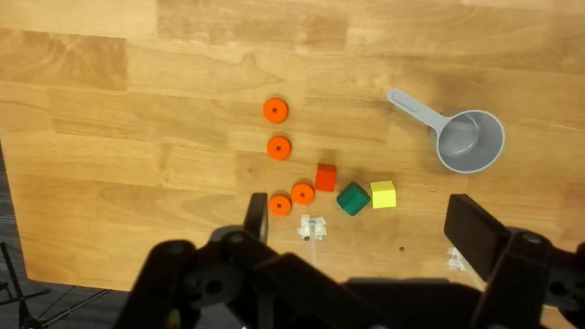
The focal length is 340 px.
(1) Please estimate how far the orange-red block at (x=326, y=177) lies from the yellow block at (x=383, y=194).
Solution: It's about 9.1 cm.
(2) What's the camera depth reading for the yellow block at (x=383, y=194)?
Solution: 50.4 cm or so.
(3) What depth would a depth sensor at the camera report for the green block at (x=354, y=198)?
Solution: Roughly 49.8 cm.
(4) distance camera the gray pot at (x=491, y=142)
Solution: Close to 46.2 cm.
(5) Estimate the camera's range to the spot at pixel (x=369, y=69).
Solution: It's 47.7 cm away.
